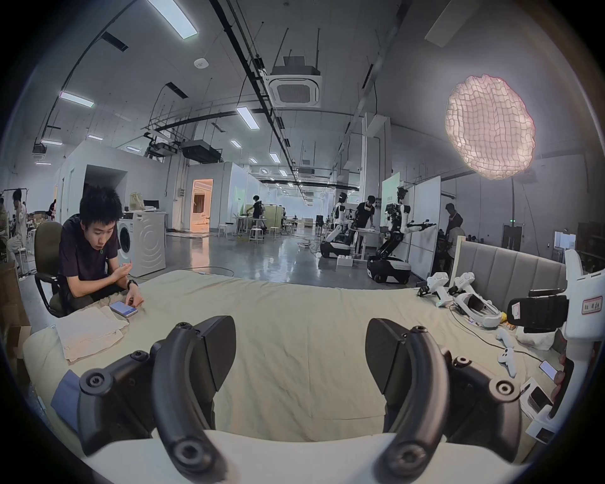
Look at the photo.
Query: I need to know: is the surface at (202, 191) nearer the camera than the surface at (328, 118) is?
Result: No.
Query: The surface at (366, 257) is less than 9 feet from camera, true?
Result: No.
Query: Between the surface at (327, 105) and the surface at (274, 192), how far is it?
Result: 13.0 feet.
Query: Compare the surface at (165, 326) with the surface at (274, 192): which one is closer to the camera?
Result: The surface at (165, 326).
